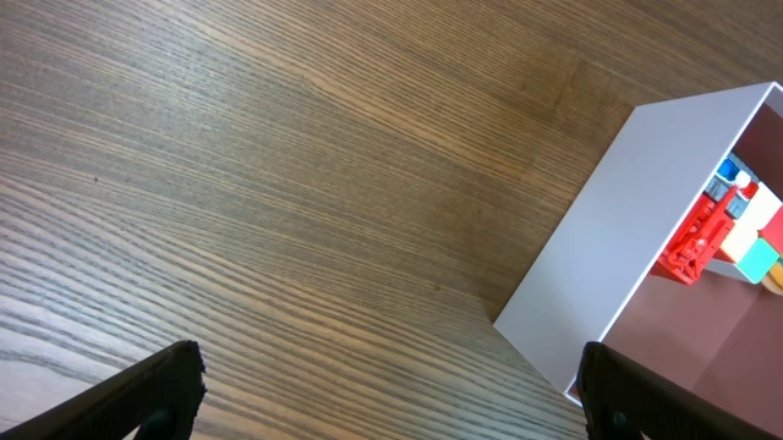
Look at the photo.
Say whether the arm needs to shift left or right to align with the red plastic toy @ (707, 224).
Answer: My answer: right.
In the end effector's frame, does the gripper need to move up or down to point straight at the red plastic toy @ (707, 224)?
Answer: You'd move down.
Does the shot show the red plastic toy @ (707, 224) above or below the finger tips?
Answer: The red plastic toy @ (707, 224) appears above the finger tips in the shot.
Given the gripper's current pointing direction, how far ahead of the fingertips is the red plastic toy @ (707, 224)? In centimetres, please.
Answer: 13.2 centimeters ahead.
